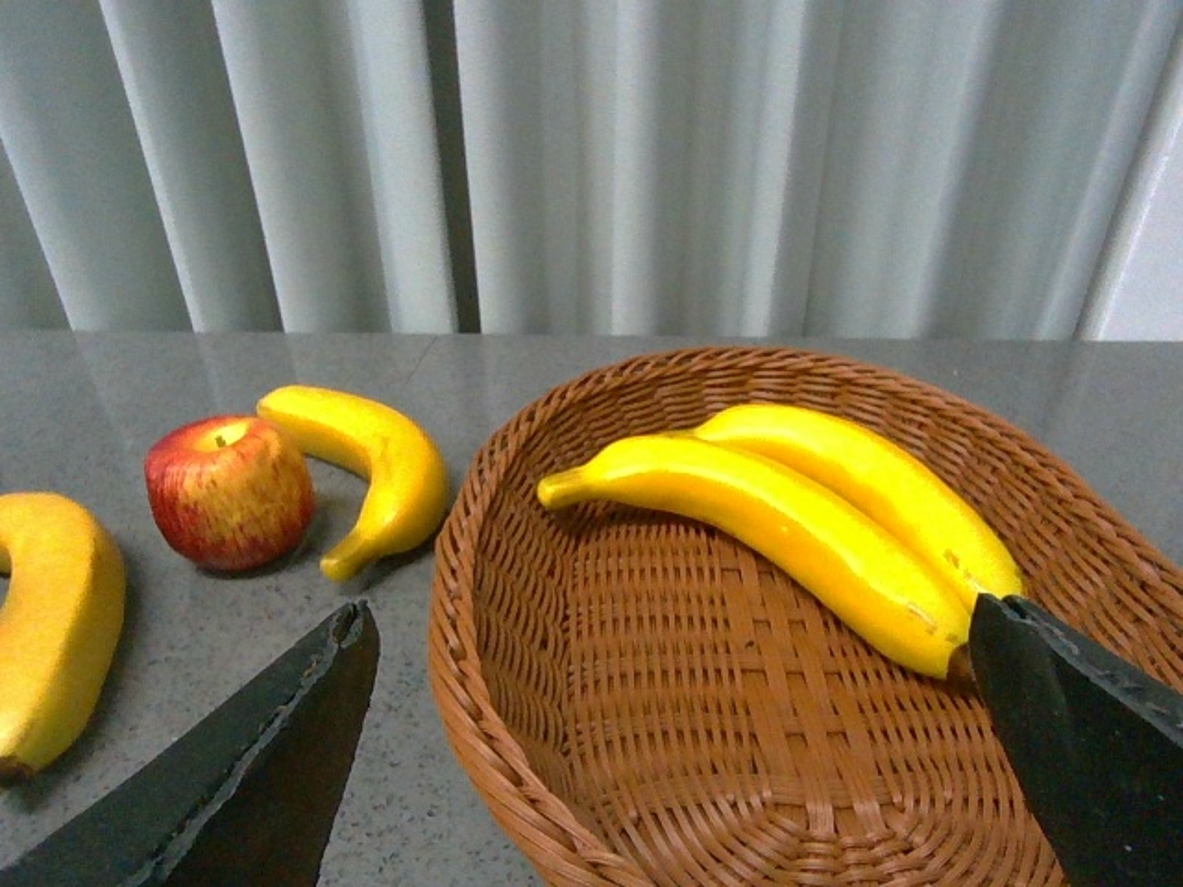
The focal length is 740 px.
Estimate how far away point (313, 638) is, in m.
0.088
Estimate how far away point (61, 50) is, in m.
0.556
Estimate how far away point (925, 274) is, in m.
0.615
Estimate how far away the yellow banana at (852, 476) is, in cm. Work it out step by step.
Real size ≈ 16.5 cm
Endpoints: (742, 405), (1022, 585)
Apparent size = √((1022 - 742)² + (585 - 405)²) = 333 px
Depth = focal length × real size / apparent size = 740 × 16.5 / 333 = 36.7 cm
